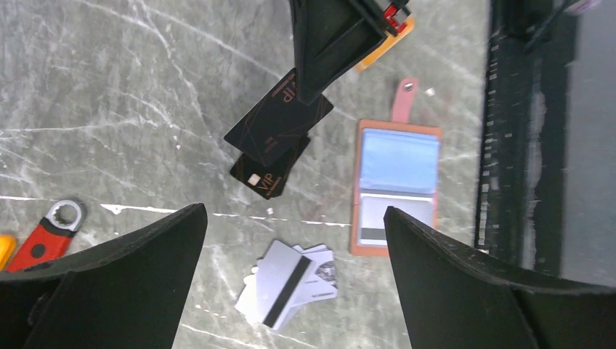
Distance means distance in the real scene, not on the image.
Between the point at (112, 220) and the point at (415, 196), how far is it? 338 millimetres
Between the point at (327, 147) and the point at (57, 59), how far is it? 303 millimetres
Between the point at (301, 184) and the point at (484, 152), how far is it? 239 millimetres
From where the camera sits, does the point at (484, 152) lie nearer than the point at (57, 59)? Answer yes or no. no
